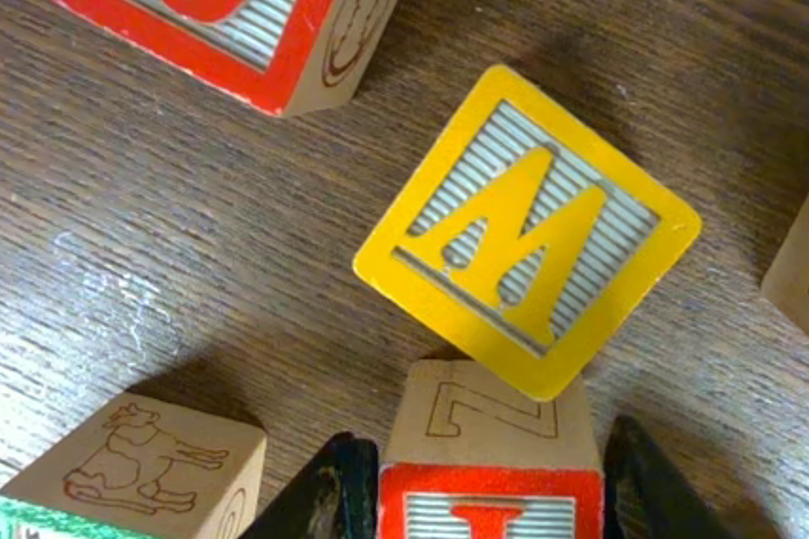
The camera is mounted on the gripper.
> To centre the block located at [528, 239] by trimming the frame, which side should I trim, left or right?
left
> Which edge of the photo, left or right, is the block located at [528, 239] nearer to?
right
